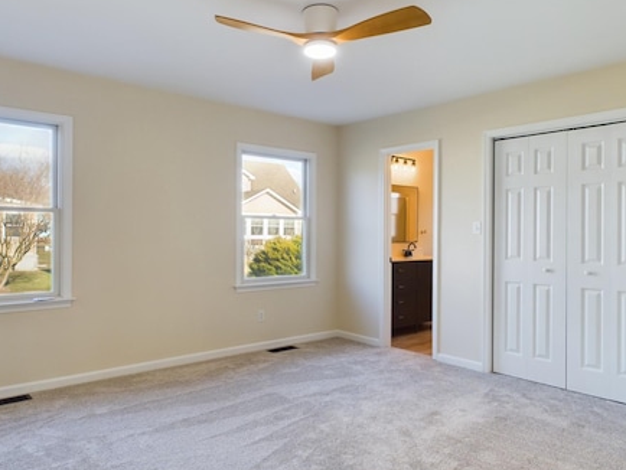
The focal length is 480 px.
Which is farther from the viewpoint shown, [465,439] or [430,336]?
[430,336]

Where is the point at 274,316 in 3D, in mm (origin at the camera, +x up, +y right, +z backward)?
(-894, -423, -5314)

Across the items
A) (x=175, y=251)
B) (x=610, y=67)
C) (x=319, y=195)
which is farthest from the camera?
(x=319, y=195)

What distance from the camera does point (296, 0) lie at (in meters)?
2.69

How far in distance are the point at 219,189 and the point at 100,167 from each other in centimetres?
117

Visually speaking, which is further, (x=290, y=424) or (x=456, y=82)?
(x=456, y=82)

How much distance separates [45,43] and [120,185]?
1251 mm

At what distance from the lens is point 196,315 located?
15.4 ft

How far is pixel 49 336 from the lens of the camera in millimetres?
3841

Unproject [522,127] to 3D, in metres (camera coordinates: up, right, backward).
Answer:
(0.92, 1.80, -4.17)

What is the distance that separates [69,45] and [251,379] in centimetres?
292

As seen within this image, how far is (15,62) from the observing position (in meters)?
3.64

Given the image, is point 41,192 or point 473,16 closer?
point 473,16

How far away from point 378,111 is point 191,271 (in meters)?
2.55

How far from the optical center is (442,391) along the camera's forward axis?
3908 millimetres

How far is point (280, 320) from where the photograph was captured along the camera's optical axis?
17.6ft

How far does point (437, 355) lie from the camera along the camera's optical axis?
4828 millimetres

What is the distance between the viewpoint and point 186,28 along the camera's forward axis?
304cm

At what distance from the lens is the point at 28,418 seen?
127 inches

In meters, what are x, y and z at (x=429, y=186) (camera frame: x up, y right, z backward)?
(0.70, 1.68, -7.06)

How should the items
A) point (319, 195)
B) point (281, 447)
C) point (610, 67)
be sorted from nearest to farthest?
point (281, 447) → point (610, 67) → point (319, 195)

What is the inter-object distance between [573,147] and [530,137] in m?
0.39

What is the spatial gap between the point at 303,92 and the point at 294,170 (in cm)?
131
